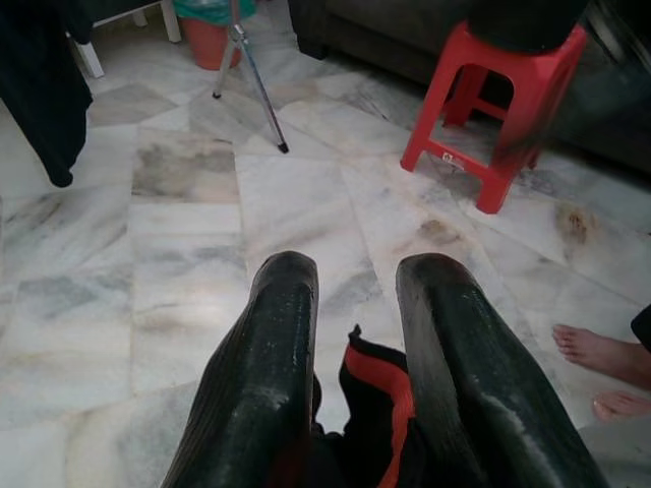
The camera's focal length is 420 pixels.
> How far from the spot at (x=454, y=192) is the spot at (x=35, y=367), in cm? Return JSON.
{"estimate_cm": 113.7}
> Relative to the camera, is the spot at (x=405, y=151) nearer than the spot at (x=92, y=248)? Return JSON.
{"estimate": false}
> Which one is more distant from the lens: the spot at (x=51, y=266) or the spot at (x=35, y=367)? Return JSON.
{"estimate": "spot at (x=51, y=266)"}
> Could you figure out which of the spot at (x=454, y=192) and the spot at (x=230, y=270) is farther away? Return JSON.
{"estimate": "spot at (x=454, y=192)"}
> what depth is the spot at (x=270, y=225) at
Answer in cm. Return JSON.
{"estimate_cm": 109.7}
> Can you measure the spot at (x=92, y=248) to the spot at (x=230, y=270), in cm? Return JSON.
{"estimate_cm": 36.4}
